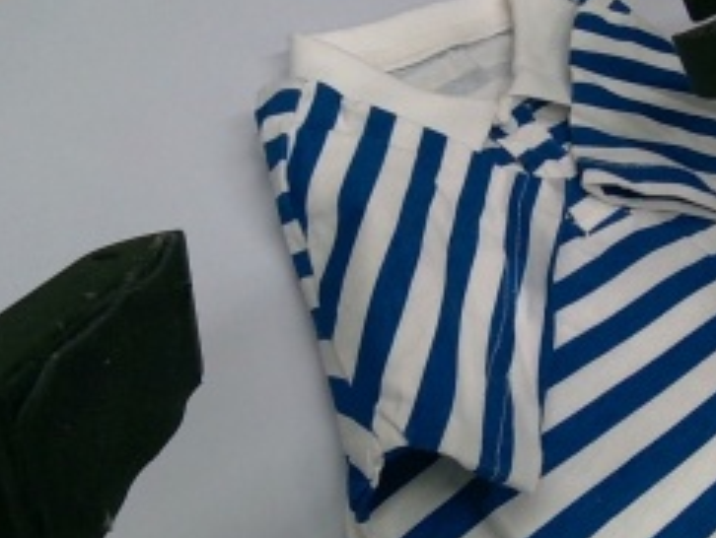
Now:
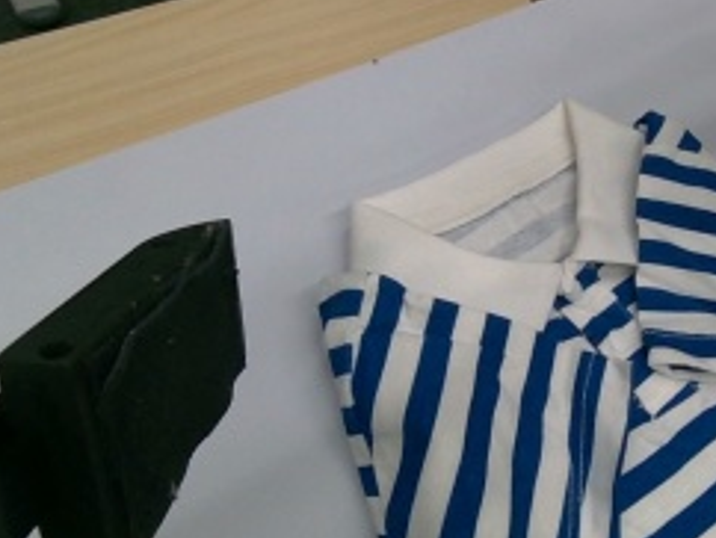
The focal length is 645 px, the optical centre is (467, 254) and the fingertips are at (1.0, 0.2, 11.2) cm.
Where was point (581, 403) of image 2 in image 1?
[516, 214]
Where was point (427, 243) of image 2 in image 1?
[367, 72]
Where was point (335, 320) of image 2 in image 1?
[271, 117]
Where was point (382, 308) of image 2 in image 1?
[319, 108]
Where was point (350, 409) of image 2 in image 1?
[285, 195]
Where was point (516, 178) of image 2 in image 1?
[455, 33]
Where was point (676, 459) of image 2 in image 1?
[609, 269]
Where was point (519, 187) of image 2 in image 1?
[457, 40]
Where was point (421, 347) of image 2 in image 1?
[357, 143]
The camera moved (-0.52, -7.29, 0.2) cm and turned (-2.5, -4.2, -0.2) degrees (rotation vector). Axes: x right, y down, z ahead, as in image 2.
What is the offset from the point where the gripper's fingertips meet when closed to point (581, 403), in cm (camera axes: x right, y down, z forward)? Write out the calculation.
Match in image 1: (516, 214)
Lens distortion: small
With the camera's turn undone = (516, 214) rotated by (2.5, 4.2, 0.2) degrees = (564, 185)
Parallax in y = 185 − 403 = -218 px
Pixels from centre = 185 − 254 = -69 px
Depth = (focal length × move down − pixels from centre × move ahead) ÷ parallax = (645 × (-7.29) − (-69) × 0.2) ÷ (-218) = (-4702.05 − (-13.8)) ÷ (-218) = -4688.25 ÷ (-218) = 21.5 cm
Right of the camera = (x − centre x) × depth ÷ focal length = (581 − 467) × 21.5 ÷ 645 = 3.8 cm
Down from the camera = (y − centre y) × depth ÷ focal length = (403 − 254) × 21.5 ÷ 645 = 5.0 cm
From the fingertips = (right, down, depth) − fingertips = (3.8, 5.0, 21.5) − (1.0, 0.2, 11.2) = (2.8, 4.8, 10.3) cm
Is that point where the fingertips would close? no
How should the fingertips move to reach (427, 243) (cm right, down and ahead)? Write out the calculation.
Match in image 1: (367, 72)
Lens distortion: small
With the camera's turn undone = (367, 72) rotated by (2.5, 4.2, 0.2) degrees = (415, 43)
Parallax in y = 43 − 243 = -200 px
Pixels from centre = 43 − 254 = -211 px
Depth = (focal length × move down − pixels from centre × move ahead) ÷ parallax = (645 × (-7.29) − (-211) × 0.2) ÷ (-200) = (-4702.05 − (-42.2)) ÷ (-200) = -4659.85 ÷ (-200) = 23.3 cm
Right of the camera = (x − centre x) × depth ÷ focal length = (427 − 467) × 23.3 ÷ 645 = -1.4 cm
Down from the camera = (y − centre y) × depth ÷ focal length = (243 − 254) × 23.3 ÷ 645 = -0.4 cm
From the fingertips = (right, down, depth) − fingertips = (-1.4, -0.4, 23.3) − (1.0, 0.2, 11.2) = (-2.4, -0.6, 12.1) cm
Is that point where the fingertips would close? no
